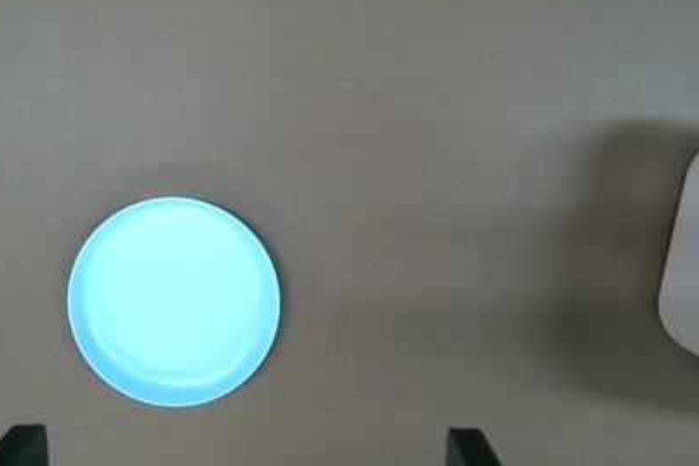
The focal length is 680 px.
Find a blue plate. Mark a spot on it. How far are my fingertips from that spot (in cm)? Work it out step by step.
Where the fingertips would meet: at (246, 465), depth: about 16.4 cm
Blue plate: at (173, 289), depth: about 60.5 cm
Forward = object depth - fingertip depth = 60.5 - 16.4 = 44.1 cm
Right of the fingertips: about -9.3 cm
Down from the fingertips: about 0.8 cm
Straight-line distance = sqrt(forward^2 + right^2 + down^2) = sqrt(44.1^2 + (-9.3)^2 + 0.8^2) = 45.1 cm
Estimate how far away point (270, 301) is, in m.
0.59
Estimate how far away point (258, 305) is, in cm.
60.2
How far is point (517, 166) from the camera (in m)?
0.60
